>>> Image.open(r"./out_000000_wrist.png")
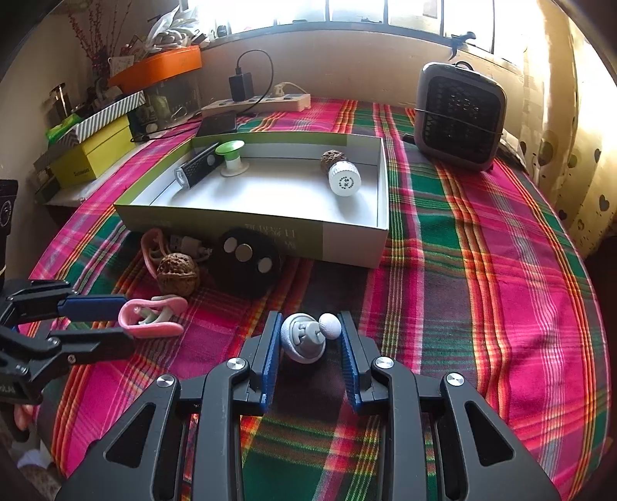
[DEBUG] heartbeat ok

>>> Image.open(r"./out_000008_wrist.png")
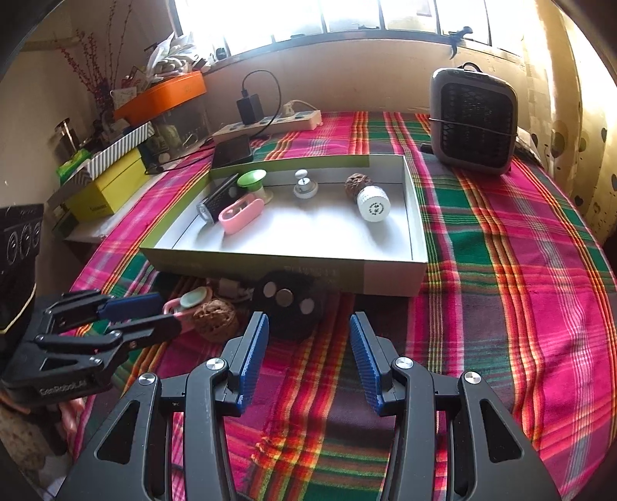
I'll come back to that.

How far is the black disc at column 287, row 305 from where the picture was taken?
Its depth is about 13.9 centimeters.

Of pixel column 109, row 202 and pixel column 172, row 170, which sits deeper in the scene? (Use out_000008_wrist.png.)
Pixel column 172, row 170 is further.

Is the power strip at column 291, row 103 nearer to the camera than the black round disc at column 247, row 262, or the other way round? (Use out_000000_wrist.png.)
The black round disc.

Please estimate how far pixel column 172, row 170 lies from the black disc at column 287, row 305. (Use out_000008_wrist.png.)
~47.2 centimeters

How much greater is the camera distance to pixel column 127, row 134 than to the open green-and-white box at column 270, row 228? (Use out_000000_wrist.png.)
The gap is 23.5 centimeters.

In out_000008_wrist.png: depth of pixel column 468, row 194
Somewhere near 21.0 centimeters.

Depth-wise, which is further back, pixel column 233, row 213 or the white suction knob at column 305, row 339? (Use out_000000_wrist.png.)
Pixel column 233, row 213.

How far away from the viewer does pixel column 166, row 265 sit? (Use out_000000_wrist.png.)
13.4 centimeters from the camera.

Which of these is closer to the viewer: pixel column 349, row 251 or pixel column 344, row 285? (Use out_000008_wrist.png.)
pixel column 344, row 285

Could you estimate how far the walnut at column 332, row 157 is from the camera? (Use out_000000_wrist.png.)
I'd say 20.9 centimeters.

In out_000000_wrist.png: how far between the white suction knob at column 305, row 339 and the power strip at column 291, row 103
roughly 45.2 centimeters

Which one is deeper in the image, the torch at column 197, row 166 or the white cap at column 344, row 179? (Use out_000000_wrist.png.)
I'd go with the torch.

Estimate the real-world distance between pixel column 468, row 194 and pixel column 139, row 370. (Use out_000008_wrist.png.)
Close to 35.8 centimeters.

